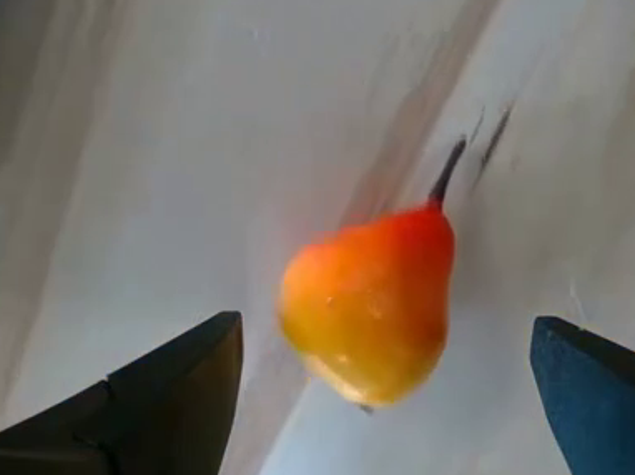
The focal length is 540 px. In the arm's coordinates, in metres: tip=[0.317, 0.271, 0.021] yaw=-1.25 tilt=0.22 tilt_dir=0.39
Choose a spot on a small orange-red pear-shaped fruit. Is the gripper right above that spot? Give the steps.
Small orange-red pear-shaped fruit: at (371, 311)
Where the gripper would land: (390, 349)
Offset right in the image ≈ -0.004 m
Offset up in the image ≈ 0.013 m
Image right, in the arm's axes = (cos(yaw), sin(yaw)) = (cos(-1.25), sin(-1.25)) = (0.315, -0.949)
Image up, in the arm's axes = (-sin(yaw), cos(yaw)) = (0.949, 0.315)
Move = offset right × image right + offset up × image up = -0.004 × (0.315, -0.949) + 0.013 × (0.949, 0.315) = (0.011, 0.008) m
Goal = tip + move = (0.317, 0.271) + (0.011, 0.008) = (0.328, 0.279) m
Length of the move = √(0.011² + 0.008²) = 0.014 m
Lined up (within 0.02 m)? 0.014 < 0.02, so yes
